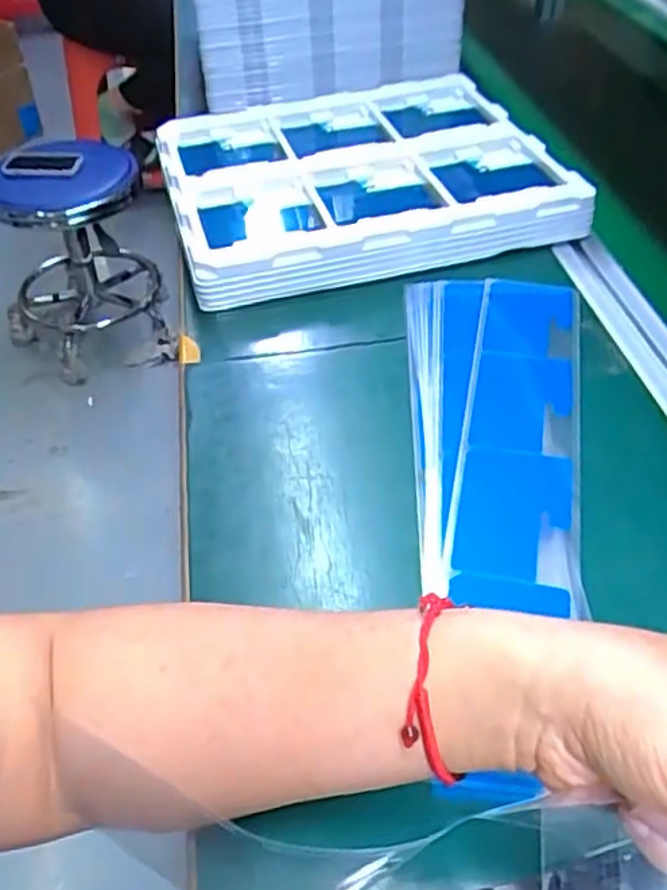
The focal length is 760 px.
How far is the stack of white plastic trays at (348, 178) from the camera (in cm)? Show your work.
Endpoints: (183, 256), (588, 181)
Actual span ≈ 36.0 cm
Apparent span = sqrt((588 - 183)^2 + (256 - 181)^2) = 412 px
Distance = focal length * actual span / apparent span = 760 * 36.0 / 412 = 66.4 cm
